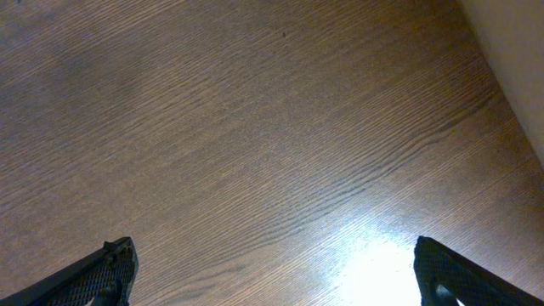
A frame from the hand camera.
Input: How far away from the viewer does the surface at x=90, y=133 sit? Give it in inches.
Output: Approx. 10.9 in.
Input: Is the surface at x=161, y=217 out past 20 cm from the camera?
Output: Yes.
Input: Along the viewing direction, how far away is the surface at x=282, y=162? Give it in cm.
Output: Approx. 29.9 cm.
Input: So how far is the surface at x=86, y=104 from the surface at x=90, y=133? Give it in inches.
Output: Approx. 1.2 in.
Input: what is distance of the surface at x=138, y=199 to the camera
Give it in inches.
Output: Approx. 11.1 in.
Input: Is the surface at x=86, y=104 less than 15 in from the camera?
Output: Yes.
